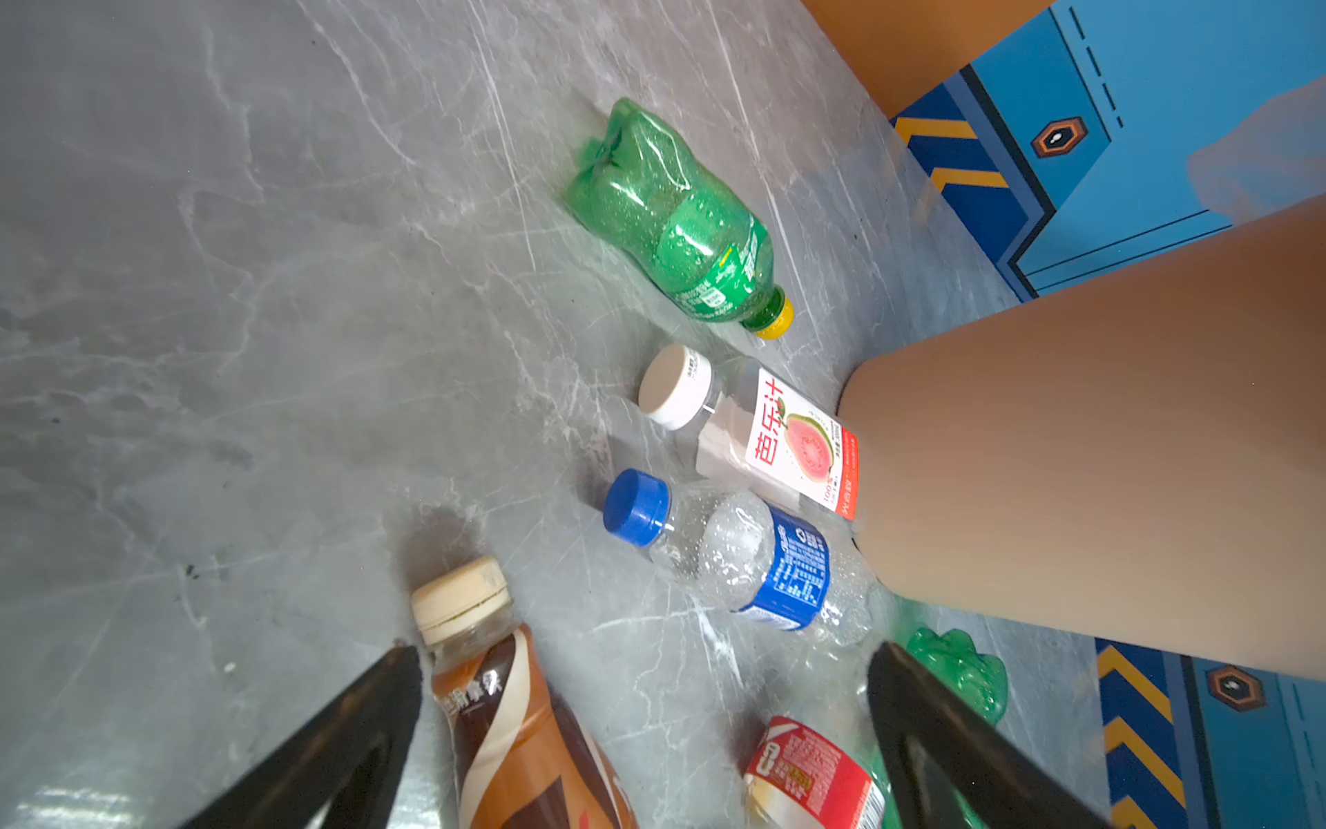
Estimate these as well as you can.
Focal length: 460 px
In reality, the larger of the yellow cap at [458, 599] and the green bottle at [646, 197] is the green bottle.
To bring the yellow cap at [458, 599] to the horizontal middle of the image, push it to the right.
In distance from the camera, the yellow cap at [458, 599] compared with the guava juice bottle at [766, 441] is closer.
from the camera's view, the guava juice bottle at [766, 441] is, relative to the yellow cap at [458, 599], on the right.
The way the green bottle at [646, 197] must go, vertically in the frame, to land at the blue cap at [637, 496] is down.
The vertical direction in the picture that takes the green bottle at [646, 197] to the guava juice bottle at [766, 441] is down.
In image terms, the vertical direction the green bottle at [646, 197] must move to reach the yellow cap at [458, 599] is down.
